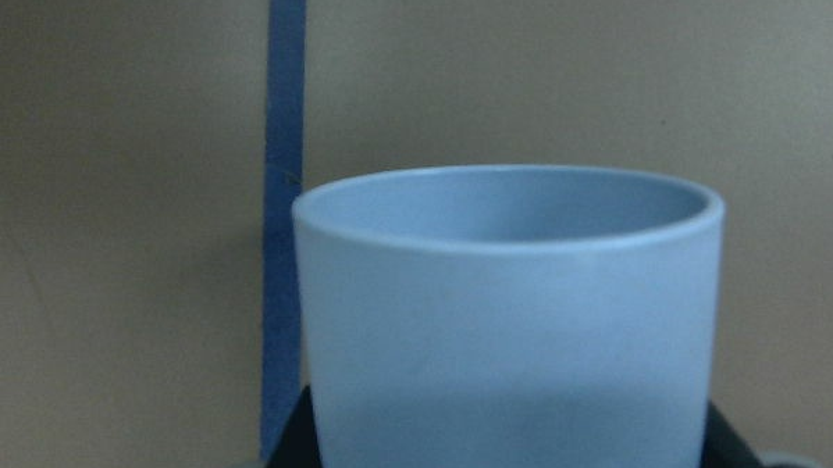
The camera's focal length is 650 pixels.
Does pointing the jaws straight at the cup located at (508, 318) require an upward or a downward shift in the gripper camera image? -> Up.
